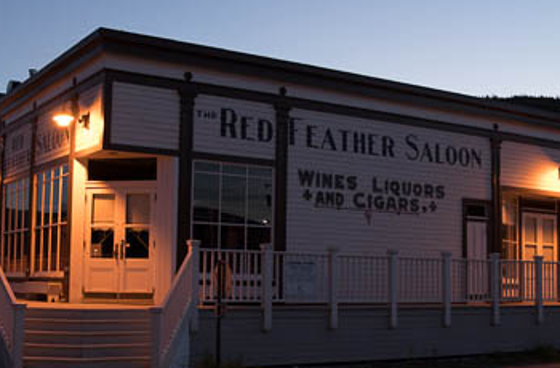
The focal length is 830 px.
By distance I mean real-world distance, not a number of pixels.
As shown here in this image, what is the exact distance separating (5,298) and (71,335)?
1113mm

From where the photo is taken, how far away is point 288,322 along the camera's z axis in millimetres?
13623

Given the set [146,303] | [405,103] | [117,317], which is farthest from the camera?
[405,103]

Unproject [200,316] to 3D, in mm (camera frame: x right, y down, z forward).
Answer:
(-1227, 2045, 12707)

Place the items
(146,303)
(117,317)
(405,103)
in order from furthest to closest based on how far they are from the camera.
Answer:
(405,103) > (146,303) > (117,317)

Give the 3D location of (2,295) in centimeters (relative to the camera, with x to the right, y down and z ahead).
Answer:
(-409, 164, 1202)

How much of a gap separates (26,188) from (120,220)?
392 cm

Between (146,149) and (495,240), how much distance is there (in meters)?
9.07

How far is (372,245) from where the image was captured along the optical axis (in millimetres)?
17486

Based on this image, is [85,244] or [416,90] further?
[416,90]

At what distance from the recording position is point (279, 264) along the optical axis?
14.0 metres

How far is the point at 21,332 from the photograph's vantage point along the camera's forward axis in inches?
442

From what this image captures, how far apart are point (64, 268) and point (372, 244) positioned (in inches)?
250

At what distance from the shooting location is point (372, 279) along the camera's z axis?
15220 millimetres

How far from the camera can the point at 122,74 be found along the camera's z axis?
1465 cm

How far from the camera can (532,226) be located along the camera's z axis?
21561mm

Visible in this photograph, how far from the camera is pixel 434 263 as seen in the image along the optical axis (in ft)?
54.3

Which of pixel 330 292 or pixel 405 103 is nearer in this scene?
pixel 330 292

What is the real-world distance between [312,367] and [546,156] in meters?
10.3

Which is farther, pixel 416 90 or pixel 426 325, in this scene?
pixel 416 90

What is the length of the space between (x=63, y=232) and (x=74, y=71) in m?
3.12

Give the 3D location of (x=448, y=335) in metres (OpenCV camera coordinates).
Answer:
(3.18, 2.85, 15.55)

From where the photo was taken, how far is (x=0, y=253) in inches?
792
